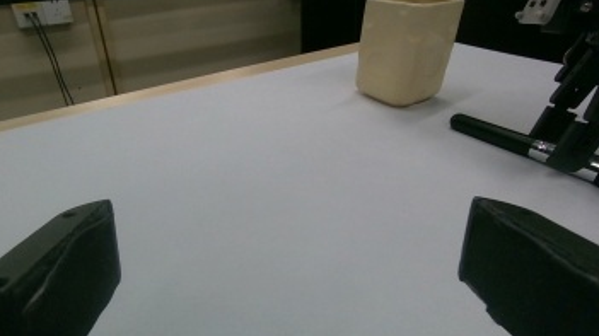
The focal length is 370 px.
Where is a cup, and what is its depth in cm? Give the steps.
Pixel: (412, 19)
Endpoints: (360, 41), (449, 55)
Span in the image = sqrt((449 - 360)^2 + (55 - 41)^2) = 90 px
True span ≈ 9.7 cm
Depth = focal length * true span / span in the image = 370 * 9.7 / 90 = 39.9 cm
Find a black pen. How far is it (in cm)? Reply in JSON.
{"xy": [504, 139], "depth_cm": 33.5}
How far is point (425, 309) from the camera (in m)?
0.200
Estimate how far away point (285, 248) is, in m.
0.241
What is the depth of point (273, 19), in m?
1.718
